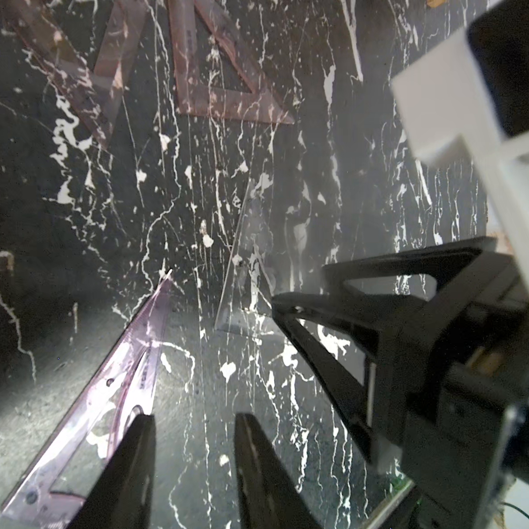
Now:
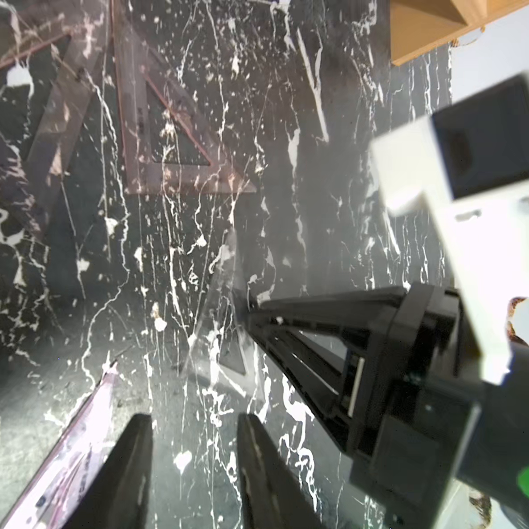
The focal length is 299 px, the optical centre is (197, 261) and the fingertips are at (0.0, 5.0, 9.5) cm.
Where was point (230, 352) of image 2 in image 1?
[269, 276]
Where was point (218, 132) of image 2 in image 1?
[259, 61]
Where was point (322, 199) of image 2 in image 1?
[355, 140]
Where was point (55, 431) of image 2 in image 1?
[121, 323]
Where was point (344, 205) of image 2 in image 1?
[377, 148]
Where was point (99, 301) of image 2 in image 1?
[155, 211]
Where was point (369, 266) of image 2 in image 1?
[401, 213]
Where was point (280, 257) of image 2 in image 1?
[315, 192]
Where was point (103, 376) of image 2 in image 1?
[160, 280]
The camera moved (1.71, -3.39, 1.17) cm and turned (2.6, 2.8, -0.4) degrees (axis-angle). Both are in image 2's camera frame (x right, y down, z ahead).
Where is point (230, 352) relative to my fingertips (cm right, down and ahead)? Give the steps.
Same point in image 1: (269, 276)
Lens distortion: small, but non-square pixels can throw off triangulation
Estimated depth ≈ 18.4 cm
Right of the camera ≈ 2.0 cm
Down from the camera ≈ 5.2 cm
Offset = (right, down, depth) - fingertips = (2.0, 5.2, 18.4) - (0.0, 5.0, 9.5) = (2.0, 0.2, 8.9) cm
Would closing now pinch that exact spot? no
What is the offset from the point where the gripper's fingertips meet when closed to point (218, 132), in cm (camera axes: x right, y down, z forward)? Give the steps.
Same point in image 1: (259, 61)
Lens distortion: small, but non-square pixels can throw off triangulation
Estimated depth ≈ 17.8 cm
Right of the camera ≈ 1.3 cm
Down from the camera ≈ -7.2 cm
Offset = (right, down, depth) - fingertips = (1.3, -7.2, 17.8) - (0.0, 5.0, 9.5) = (1.3, -12.2, 8.3) cm
Would closing now pinch that exact spot? no
